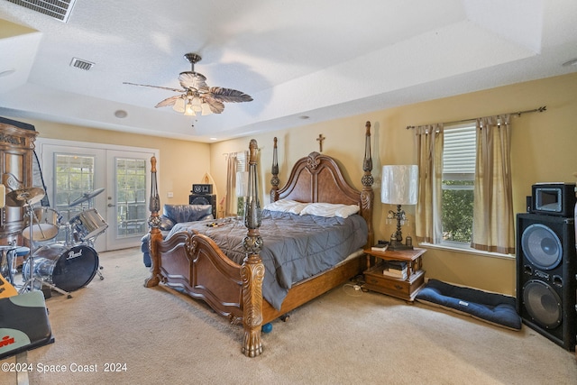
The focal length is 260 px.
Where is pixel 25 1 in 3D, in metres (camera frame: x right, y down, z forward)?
(-2.08, -1.51, 2.05)

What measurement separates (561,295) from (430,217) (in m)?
1.38

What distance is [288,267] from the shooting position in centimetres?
241

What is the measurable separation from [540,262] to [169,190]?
6.39 meters

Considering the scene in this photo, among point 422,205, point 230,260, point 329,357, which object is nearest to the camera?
point 329,357

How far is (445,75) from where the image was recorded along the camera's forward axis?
2643 mm

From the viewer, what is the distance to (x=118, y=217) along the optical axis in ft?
17.7

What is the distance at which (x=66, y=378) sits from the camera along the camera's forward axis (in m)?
1.81

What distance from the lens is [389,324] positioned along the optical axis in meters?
2.49

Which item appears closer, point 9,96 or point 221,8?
point 221,8

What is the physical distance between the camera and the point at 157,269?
11.2 ft

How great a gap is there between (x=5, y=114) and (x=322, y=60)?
4984 mm

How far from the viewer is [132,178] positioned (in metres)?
5.57

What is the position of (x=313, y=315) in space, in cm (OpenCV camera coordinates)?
(25, 126, 266)

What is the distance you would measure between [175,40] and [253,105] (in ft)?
6.26

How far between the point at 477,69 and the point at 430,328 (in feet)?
8.17

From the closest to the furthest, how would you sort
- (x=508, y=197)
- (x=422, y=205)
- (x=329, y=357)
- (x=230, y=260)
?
1. (x=329, y=357)
2. (x=230, y=260)
3. (x=508, y=197)
4. (x=422, y=205)

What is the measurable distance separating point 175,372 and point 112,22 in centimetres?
304

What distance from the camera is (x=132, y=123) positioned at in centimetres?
495

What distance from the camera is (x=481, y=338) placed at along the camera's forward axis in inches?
88.6

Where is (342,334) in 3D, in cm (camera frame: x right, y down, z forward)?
(48, 127, 231)

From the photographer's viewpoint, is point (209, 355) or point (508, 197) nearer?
point (209, 355)

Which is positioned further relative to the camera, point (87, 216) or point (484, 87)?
point (87, 216)
